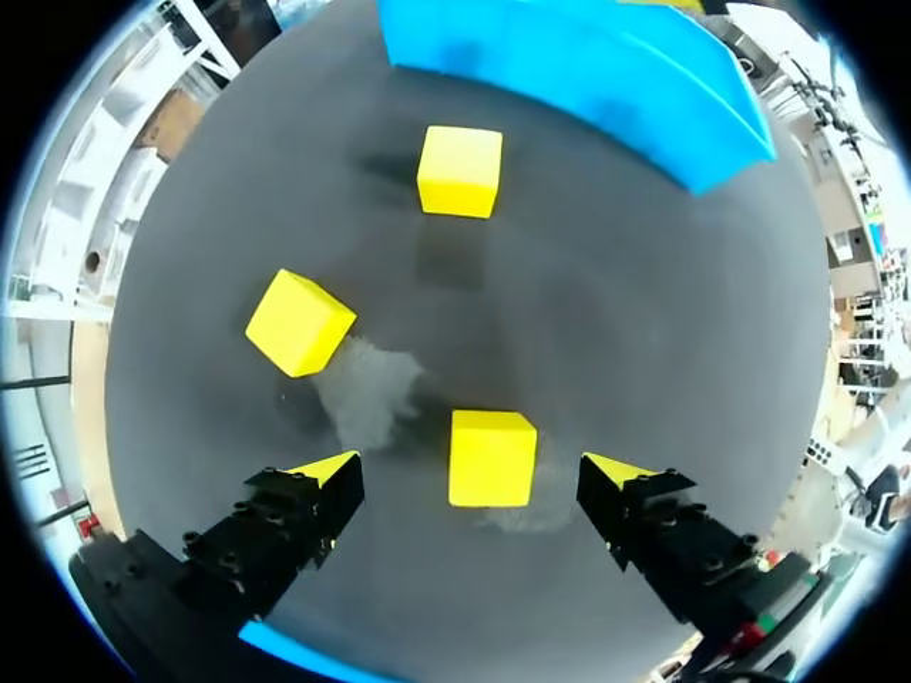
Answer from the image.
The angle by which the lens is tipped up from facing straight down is 2°.
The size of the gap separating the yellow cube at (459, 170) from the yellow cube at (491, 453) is 8.3 cm.
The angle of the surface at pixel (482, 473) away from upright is 89°.
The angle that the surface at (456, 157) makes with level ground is 2°.
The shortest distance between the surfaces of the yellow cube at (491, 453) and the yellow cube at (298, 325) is 5.4 cm.
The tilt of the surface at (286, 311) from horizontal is 1°.
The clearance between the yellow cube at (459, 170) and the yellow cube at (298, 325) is 5.1 cm.
